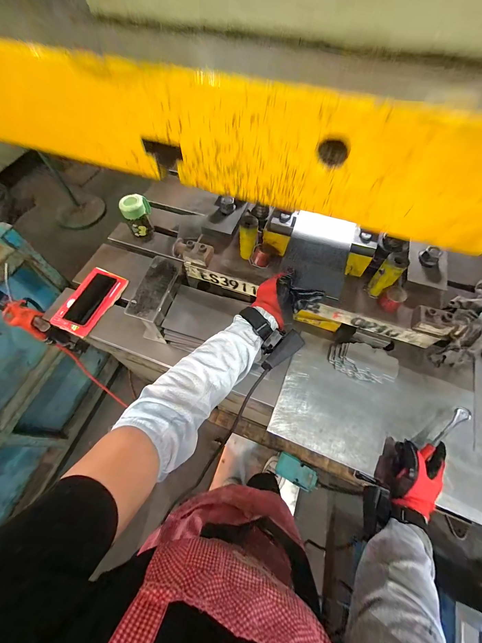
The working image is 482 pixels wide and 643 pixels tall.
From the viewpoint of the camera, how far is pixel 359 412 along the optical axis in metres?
0.580

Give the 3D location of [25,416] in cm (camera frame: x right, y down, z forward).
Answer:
(-94.2, 41.4, 112.4)

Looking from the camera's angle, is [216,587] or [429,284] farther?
[429,284]

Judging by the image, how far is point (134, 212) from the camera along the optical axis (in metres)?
0.739

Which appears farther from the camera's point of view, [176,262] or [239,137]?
[176,262]

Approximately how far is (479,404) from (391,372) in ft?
0.736

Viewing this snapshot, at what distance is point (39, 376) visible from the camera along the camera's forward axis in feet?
3.486

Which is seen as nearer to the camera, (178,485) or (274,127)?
(274,127)

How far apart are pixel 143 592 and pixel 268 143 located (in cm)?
34.9

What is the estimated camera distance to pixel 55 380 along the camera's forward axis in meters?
1.166

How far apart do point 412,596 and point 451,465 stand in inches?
12.24

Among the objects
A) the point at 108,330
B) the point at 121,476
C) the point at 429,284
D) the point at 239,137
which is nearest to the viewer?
the point at 239,137

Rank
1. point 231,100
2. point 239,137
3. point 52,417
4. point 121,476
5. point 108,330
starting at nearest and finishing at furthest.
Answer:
point 231,100 < point 239,137 < point 121,476 < point 108,330 < point 52,417

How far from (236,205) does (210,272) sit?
19.8cm

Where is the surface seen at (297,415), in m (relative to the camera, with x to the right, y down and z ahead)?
(0.126, 0.211, 0.576)

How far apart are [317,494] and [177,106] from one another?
1.453m

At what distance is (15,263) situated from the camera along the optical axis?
32.72 inches

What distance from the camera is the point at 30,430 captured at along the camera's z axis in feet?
3.902

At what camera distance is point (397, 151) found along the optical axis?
0.172 metres

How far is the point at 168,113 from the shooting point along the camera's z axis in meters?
0.205

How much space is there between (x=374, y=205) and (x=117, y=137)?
0.783 ft

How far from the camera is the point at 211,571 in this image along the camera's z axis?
0.222 metres

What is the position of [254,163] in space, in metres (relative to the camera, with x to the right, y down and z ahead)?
(0.011, -0.132, 0.215)
